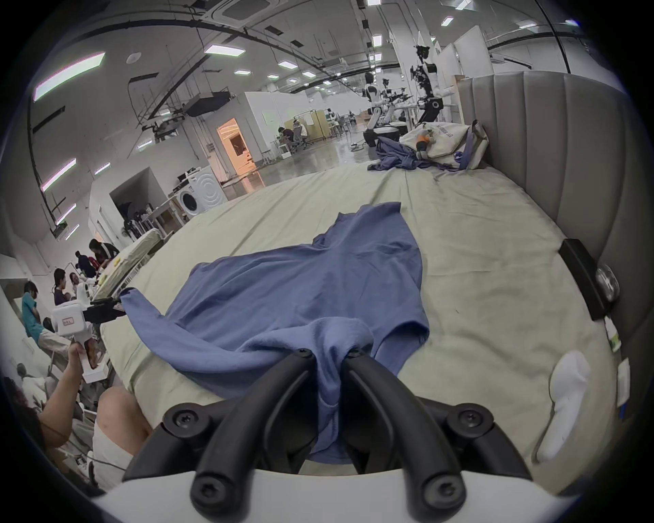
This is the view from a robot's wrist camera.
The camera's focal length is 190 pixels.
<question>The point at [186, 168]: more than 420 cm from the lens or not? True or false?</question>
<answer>True.</answer>
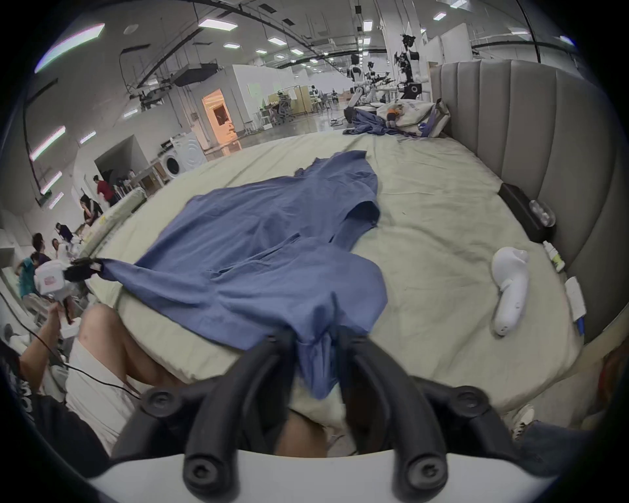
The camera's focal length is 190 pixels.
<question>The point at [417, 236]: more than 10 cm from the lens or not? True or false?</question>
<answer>True.</answer>
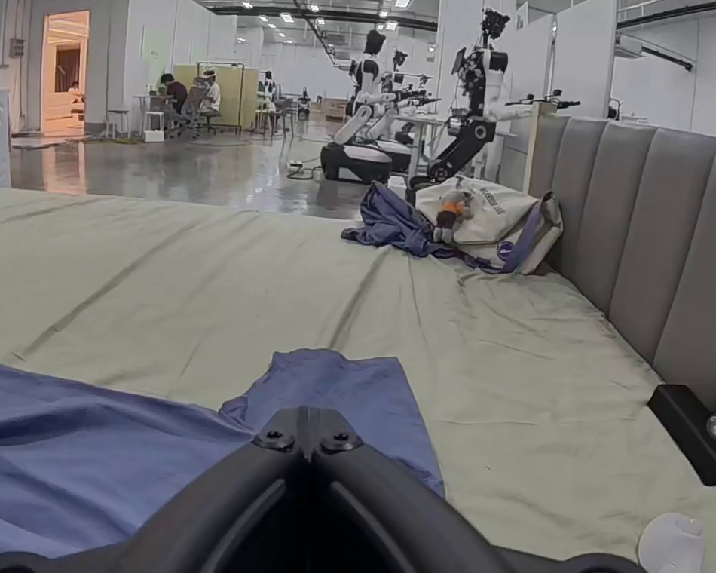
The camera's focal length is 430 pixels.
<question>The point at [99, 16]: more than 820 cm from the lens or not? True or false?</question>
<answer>False.</answer>
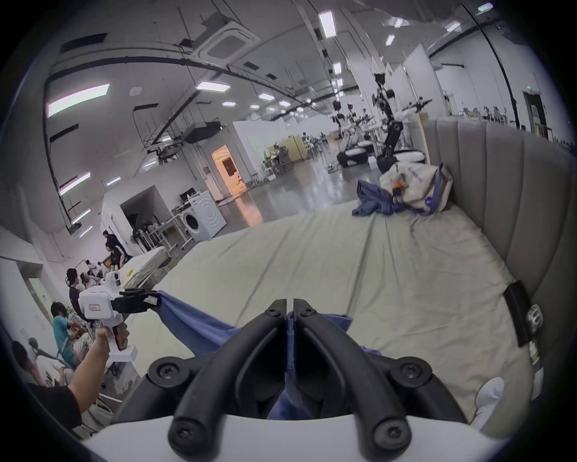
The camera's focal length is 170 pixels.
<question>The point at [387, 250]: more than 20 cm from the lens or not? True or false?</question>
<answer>True.</answer>
